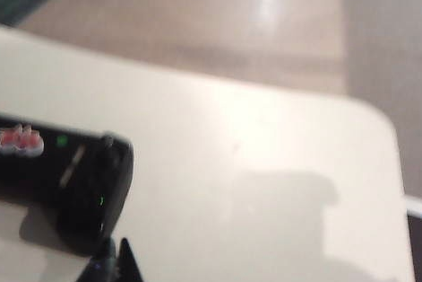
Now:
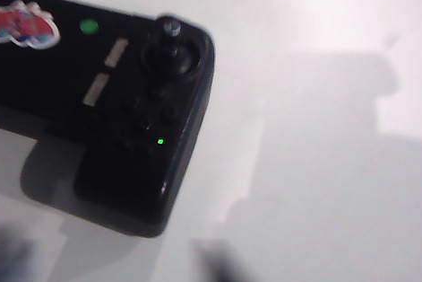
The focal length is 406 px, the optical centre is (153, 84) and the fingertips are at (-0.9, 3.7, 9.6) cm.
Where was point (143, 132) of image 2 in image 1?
[92, 196]
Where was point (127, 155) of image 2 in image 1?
[84, 208]
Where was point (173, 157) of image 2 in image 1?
[108, 208]
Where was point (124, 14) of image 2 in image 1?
[82, 136]
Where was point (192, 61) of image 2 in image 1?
[120, 157]
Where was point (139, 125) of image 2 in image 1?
[91, 192]
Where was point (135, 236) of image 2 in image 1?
[86, 257]
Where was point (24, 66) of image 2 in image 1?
[24, 162]
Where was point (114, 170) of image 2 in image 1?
[77, 215]
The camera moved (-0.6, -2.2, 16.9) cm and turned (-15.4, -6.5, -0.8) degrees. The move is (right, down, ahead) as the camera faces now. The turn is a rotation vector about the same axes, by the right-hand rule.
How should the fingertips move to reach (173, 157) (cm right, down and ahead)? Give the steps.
In image 1: (108, 208)
Lens distortion: small
With the camera's turn undone = (108, 208) rotated by (15.4, 6.5, 0.8) degrees = (155, 94)
Disparity in y = 94 - 157 = -63 px
Pixels from centre = 94 - 84 = 10 px
Depth = (focal length * move down - pixels from centre * move ahead) / disparity = (406 * (-2.2) - 10 * 16.9) / (-63) = (-893.2 - 169) / (-63) = -1062.2 / (-63) = 16.9 cm
Right of the camera = (x - centre x) * depth / focal length = (173 - 153) * 16.9 / 406 = 0.8 cm
Down from the camera = (y - centre y) * depth / focal length = (157 - 84) * 16.9 / 406 = 3.0 cm
Offset = (right, down, depth) - fingertips = (0.8, 3.0, 16.9) - (-0.9, 3.7, 9.6) = (1.7, -0.7, 7.3) cm
Would closing now pinch that exact spot? no
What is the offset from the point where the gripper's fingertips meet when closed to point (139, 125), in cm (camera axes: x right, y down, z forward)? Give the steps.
In image 1: (91, 192)
Lens distortion: small
With the camera's turn undone = (91, 192) rotated by (15.4, 6.5, 0.8) degrees = (138, 79)
Disparity in y = 79 - 125 = -46 px
Pixels from centre = 79 - 84 = -5 px
Depth = (focal length * move down - pixels from centre * move ahead) / disparity = (406 * (-2.2) - (-5) * 16.9) / (-46) = (-893.2 - (-84.5)) / (-46) = -808.7 / (-46) = 17.6 cm
Right of the camera = (x - centre x) * depth / focal length = (139 - 153) * 17.6 / 406 = -0.6 cm
Down from the camera = (y - centre y) * depth / focal length = (125 - 84) * 17.6 / 406 = 1.8 cm
Offset = (right, down, depth) - fingertips = (-0.6, 1.8, 17.6) - (-0.9, 3.7, 9.6) = (0.3, -1.9, 8.0) cm
Would closing now pinch that exact spot? no
